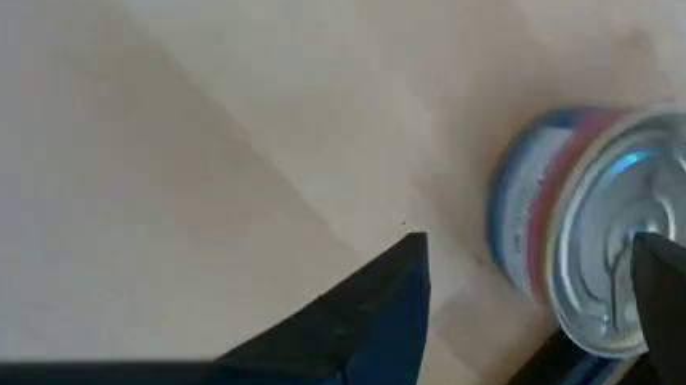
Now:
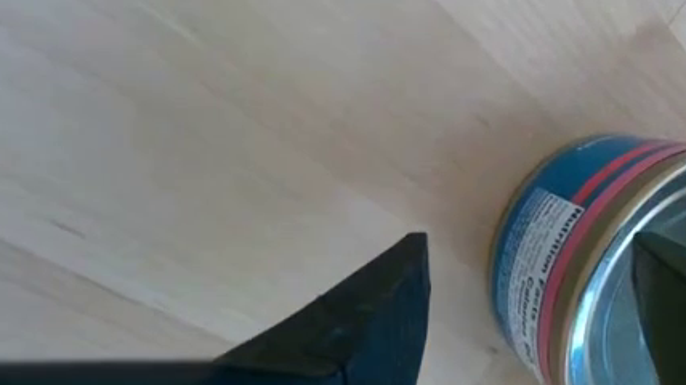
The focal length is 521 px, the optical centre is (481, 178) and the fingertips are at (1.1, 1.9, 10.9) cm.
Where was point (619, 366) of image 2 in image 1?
[586, 265]
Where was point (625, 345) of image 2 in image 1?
[592, 250]
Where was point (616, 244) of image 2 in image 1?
[585, 181]
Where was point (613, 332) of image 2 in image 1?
[585, 236]
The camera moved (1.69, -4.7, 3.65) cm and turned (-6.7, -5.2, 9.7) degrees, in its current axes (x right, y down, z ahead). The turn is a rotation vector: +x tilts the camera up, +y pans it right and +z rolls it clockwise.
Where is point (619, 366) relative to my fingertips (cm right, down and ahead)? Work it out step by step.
Same point in image 1: (586, 265)
Lens distortion: small
Corrected for the turn = (586, 265) rotated by (6.7, 5.2, -9.7) degrees = (643, 182)
Parallax in y = 182 - 366 = -184 px
Pixels from centre = 182 - 178 = 4 px
Depth = (focal length · move down - pixels from centre · move ahead) / parallax = (521 · (-4.7) - 4 · 3.65) / (-184) = (-2448.7 - 14.6) / (-184) = -2463.3 / (-184) = 13.4 cm
Right of the camera = (x - centre x) · depth / focal length = (619 - 481) · 13.4 / 521 = 3.5 cm
Down from the camera = (y - centre y) · depth / focal length = (366 - 178) · 13.4 / 521 = 4.8 cm
Offset = (right, down, depth) - fingertips = (3.5, 4.8, 13.4) - (1.1, 1.9, 10.9) = (2.4, 2.9, 2.5) cm
Is that point where the fingertips would close? no
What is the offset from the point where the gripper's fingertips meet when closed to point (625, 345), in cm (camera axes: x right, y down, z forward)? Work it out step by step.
Same point in image 1: (592, 250)
Lens distortion: small
Corrected for the turn = (592, 250) rotated by (6.7, 5.2, -9.7) degrees = (647, 166)
Parallax in y = 166 - 345 = -179 px
Pixels from centre = 166 - 178 = -12 px
Depth = (focal length · move down - pixels from centre · move ahead) / parallax = (521 · (-4.7) - (-12) · 3.65) / (-179) = (-2448.7 - (-43.8)) / (-179) = -2404.9 / (-179) = 13.4 cm
Right of the camera = (x - centre x) · depth / focal length = (625 - 481) · 13.4 / 521 = 3.7 cm
Down from the camera = (y - centre y) · depth / focal length = (345 - 178) · 13.4 / 521 = 4.3 cm
Offset = (right, down, depth) - fingertips = (3.7, 4.3, 13.4) - (1.1, 1.9, 10.9) = (2.6, 2.4, 2.5) cm
Is that point where the fingertips would close? no
